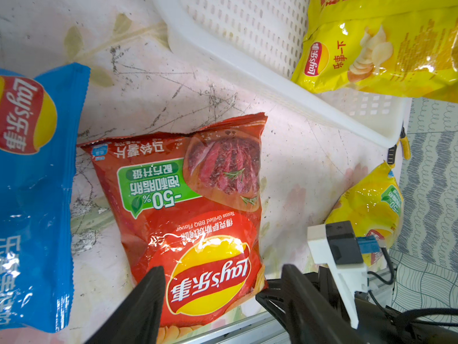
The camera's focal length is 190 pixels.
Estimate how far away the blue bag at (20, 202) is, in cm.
10.4
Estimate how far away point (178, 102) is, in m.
0.21
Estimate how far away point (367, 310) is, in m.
0.23
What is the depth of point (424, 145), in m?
0.58
